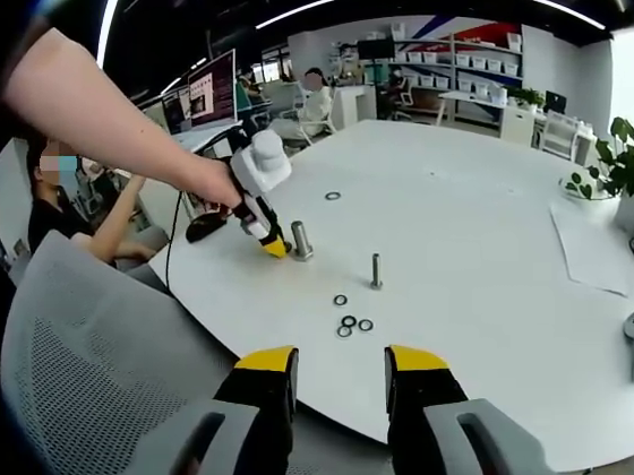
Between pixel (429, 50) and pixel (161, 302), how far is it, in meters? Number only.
6.441
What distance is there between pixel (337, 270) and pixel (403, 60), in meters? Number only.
6.256
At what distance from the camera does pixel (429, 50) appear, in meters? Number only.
3.846
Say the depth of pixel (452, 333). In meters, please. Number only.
0.241
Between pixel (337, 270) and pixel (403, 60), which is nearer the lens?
pixel (337, 270)
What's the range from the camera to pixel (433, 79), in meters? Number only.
4.201
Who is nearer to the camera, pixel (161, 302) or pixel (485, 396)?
pixel (485, 396)
